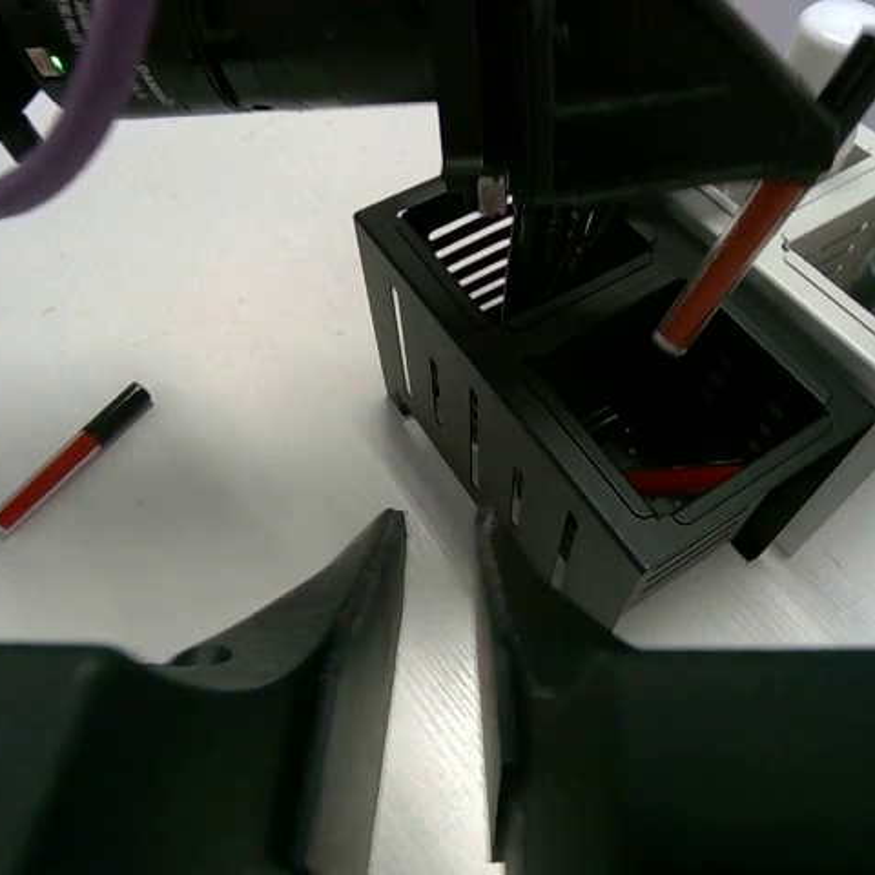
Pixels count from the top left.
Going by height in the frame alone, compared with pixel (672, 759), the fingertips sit higher.
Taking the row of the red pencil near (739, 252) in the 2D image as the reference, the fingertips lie below it.
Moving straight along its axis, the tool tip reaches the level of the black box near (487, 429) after 100 mm.
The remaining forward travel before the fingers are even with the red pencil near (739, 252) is 87 mm.
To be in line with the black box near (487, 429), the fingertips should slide 13 mm to the right.
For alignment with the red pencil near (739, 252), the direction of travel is right.
